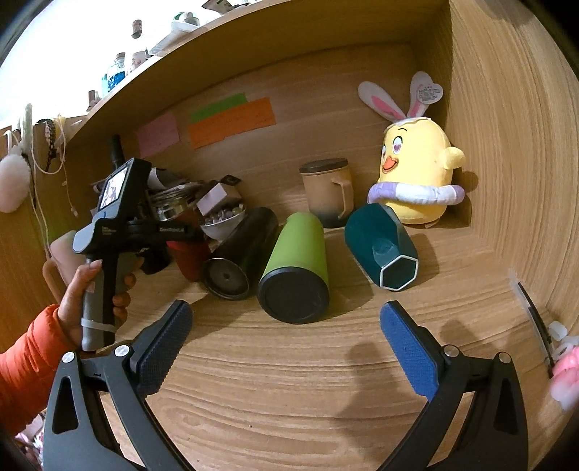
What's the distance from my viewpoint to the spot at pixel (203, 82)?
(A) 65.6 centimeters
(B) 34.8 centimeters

(B)

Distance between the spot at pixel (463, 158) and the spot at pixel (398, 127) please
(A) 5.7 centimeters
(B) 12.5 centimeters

(B)

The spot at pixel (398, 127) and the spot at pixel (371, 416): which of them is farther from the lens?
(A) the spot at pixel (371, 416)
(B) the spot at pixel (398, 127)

(B)

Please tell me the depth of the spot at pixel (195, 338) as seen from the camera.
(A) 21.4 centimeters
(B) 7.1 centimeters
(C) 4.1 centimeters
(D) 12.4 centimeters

(A)

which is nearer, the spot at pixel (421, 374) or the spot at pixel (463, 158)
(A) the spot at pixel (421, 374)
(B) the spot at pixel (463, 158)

(A)

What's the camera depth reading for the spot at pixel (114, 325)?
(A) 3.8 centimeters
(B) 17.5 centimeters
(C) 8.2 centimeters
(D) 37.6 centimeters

(B)

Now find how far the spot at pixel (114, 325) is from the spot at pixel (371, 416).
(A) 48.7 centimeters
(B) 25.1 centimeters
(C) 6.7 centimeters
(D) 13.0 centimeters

(B)

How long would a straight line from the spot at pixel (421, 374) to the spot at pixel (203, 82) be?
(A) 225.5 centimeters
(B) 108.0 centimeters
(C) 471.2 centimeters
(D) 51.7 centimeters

(D)

